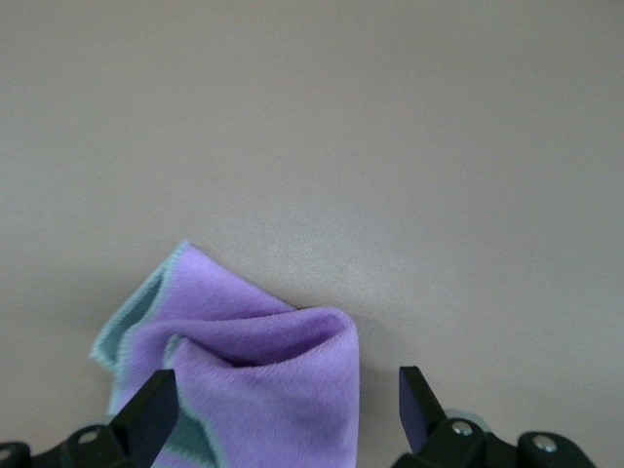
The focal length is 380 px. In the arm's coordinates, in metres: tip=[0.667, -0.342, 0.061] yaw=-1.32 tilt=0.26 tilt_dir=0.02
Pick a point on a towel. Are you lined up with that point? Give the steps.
Towel: pixel (263, 381)
Spot straight below the gripper: (289, 356)
Gap right in the picture ≈ -0.014 m
Gap up in the picture ≈ -0.013 m
Picture right, in the arm's axes = (cos(yaw), sin(yaw)) = (cos(-1.32), sin(-1.32)) = (0.248, -0.969)
Picture up, in the arm's axes = (-sin(yaw), cos(yaw)) = (0.969, 0.248)
Move = gap right × picture right + gap up × picture up = -0.014 × (0.248, -0.969) + (-0.013) × (0.969, 0.248) = (-0.016, 0.010) m
Target = tip + move = (0.667, -0.342) + (-0.016, 0.010) = (0.651, -0.332) m
Length of the move = √((-0.016)² + 0.010²) = 0.019 m
Lined up (within 0.02 m)? 0.019 < 0.02, so yes
